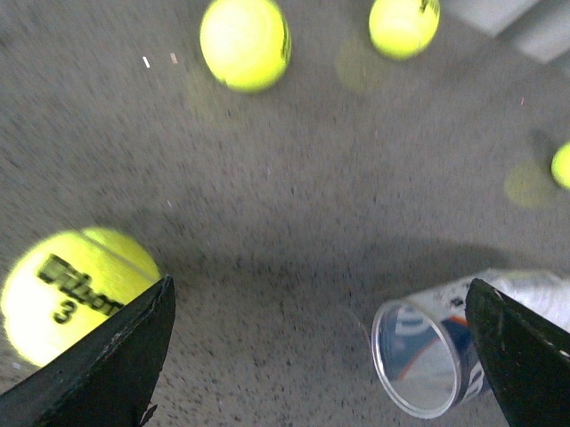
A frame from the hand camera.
How far apart are the point at (x=109, y=367) and the point at (x=272, y=162) in real space, point to point? Give it in centimeters. Roughly is fine. Just the number.
Answer: 23
Depth-wise, which is further back, the point at (x=109, y=367) or the point at (x=324, y=20)?
Answer: point at (x=324, y=20)
What's the z-distance of the point at (x=248, y=142) from the camera? Give it in centimeters. Roughly is fine. Just the number.
Answer: 28
If I'm looking through this camera, how far away is the point at (x=156, y=200)? Give it in centimeters. Roughly is fine. Just the number.
Answer: 24
What distance is the point at (x=84, y=67) from the camera at? Give it in centimeters. Roughly is fine. Just the number.
Answer: 24
